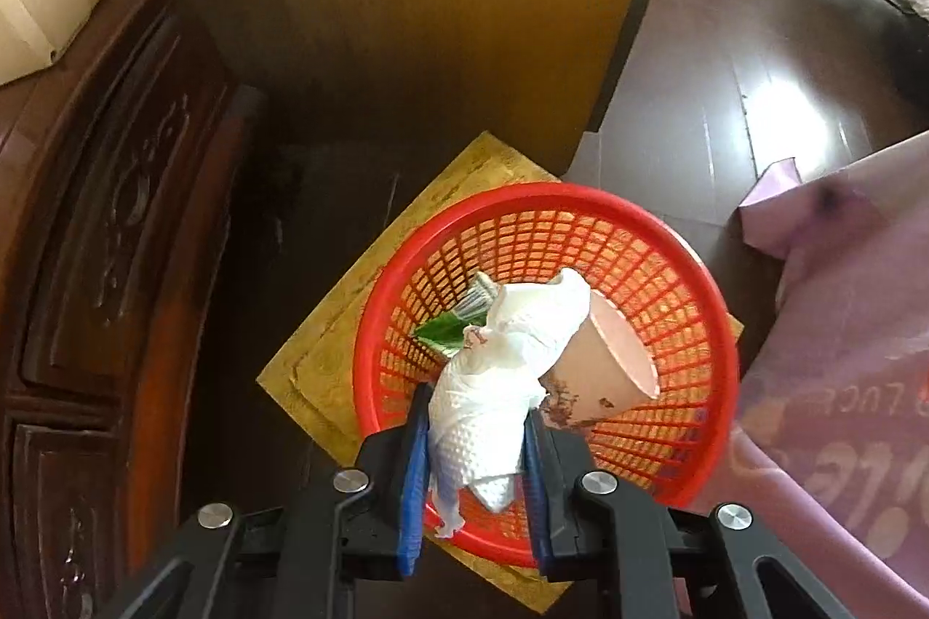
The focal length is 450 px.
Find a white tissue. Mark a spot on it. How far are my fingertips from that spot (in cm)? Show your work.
Where the fingertips would meet: at (476, 402), depth ≈ 13.1 cm
White tissue: at (488, 388), depth ≈ 10.4 cm
Ahead = object depth - fingertip depth = 10.4 - 13.1 = -2.7 cm
Right of the fingertips ≈ 0.3 cm
Down from the fingertips ≈ -1.0 cm
Straight-line distance = √(ahead² + right² + down²) = √((-2.7)² + 0.3² + (-1.0)²) = 2.9 cm
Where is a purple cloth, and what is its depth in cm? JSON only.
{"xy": [831, 470], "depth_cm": 23.5}
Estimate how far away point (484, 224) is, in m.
0.268
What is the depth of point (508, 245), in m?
0.286
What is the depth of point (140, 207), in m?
0.293
